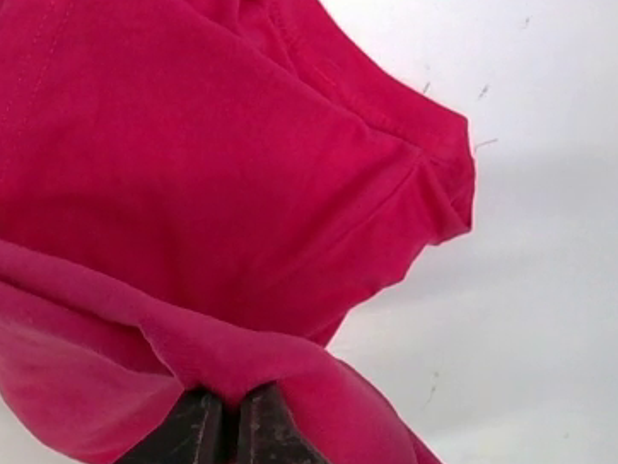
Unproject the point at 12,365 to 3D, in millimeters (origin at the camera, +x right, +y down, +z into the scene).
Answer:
(-105, 47, 227)

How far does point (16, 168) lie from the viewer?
257 millimetres

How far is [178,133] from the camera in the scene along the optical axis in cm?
28.9

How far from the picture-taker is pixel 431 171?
0.351 metres

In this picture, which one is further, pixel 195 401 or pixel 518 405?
pixel 518 405

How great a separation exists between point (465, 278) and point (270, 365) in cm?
28.2

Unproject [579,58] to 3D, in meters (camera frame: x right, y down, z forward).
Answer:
(0.157, -0.100, 0.413)

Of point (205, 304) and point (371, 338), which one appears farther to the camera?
point (371, 338)

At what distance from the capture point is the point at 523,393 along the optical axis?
441 millimetres

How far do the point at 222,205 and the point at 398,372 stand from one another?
0.153 metres

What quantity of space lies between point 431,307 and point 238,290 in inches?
5.07

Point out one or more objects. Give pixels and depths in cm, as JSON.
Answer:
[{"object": "cloth", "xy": [174, 183], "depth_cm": 29.2}]

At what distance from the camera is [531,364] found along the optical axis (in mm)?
440

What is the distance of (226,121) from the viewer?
29.8cm

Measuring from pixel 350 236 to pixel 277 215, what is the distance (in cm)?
4.3

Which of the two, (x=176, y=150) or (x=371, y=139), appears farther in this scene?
(x=371, y=139)

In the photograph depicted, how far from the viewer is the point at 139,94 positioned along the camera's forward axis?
0.914 ft

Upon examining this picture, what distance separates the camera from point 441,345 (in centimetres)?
39.7
